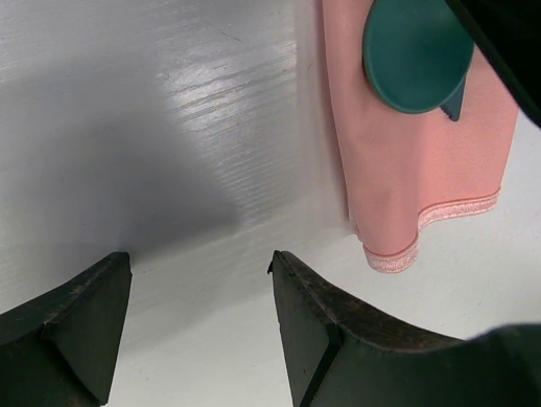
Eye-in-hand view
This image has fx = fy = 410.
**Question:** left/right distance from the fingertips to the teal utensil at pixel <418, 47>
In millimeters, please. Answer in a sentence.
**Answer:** Taken left-right from the claw, the teal utensil at pixel <418, 47> is located 72 millimeters right.

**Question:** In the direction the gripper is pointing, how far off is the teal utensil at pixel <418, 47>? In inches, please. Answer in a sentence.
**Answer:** The axial distance from the jaws to the teal utensil at pixel <418, 47> is 1.7 inches.

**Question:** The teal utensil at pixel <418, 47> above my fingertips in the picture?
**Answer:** Yes.

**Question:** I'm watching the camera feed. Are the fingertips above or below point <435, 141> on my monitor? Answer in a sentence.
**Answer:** In the camera image, the fingertips are below point <435, 141>.

